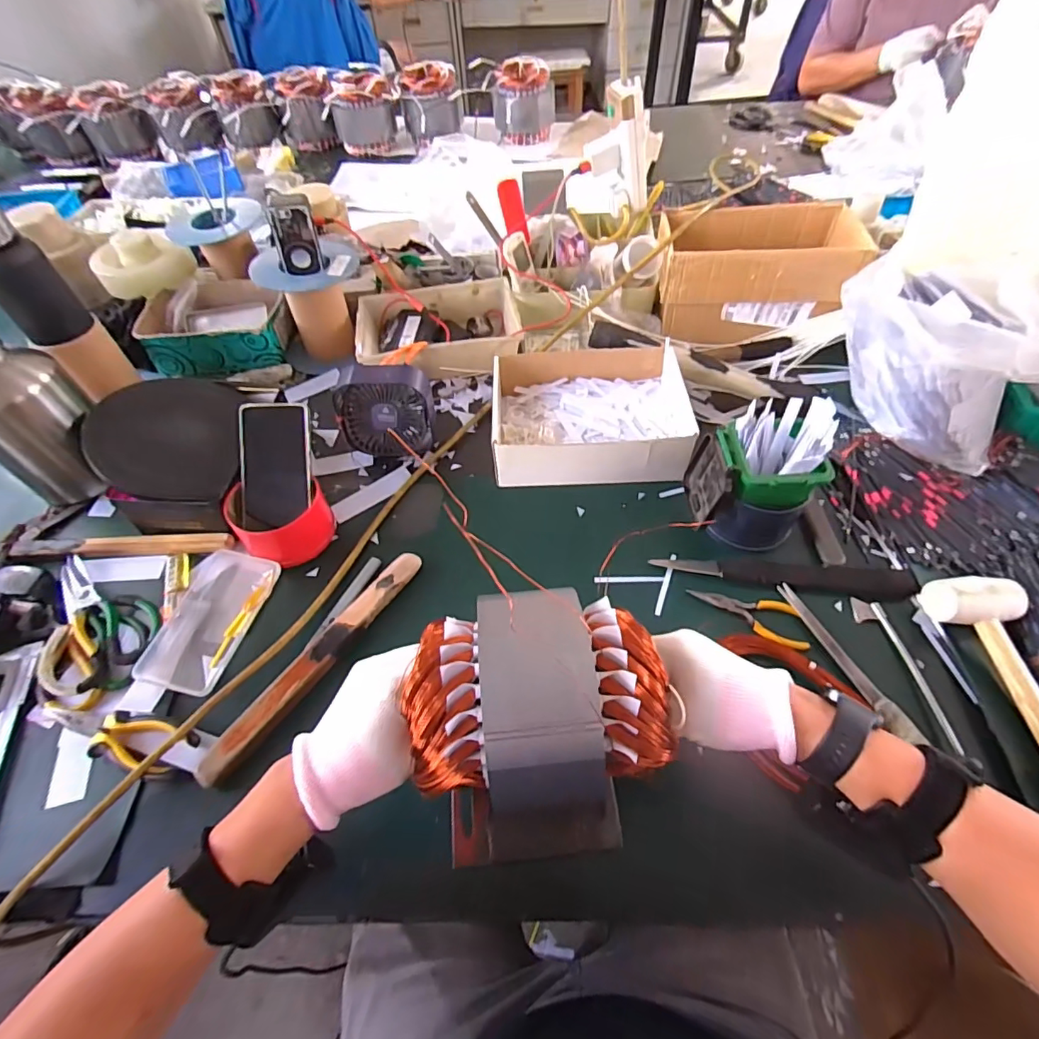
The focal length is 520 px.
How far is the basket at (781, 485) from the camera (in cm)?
52.7
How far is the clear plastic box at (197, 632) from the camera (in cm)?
55.4
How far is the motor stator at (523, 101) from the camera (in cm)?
129.7
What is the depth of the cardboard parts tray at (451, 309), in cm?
81.4
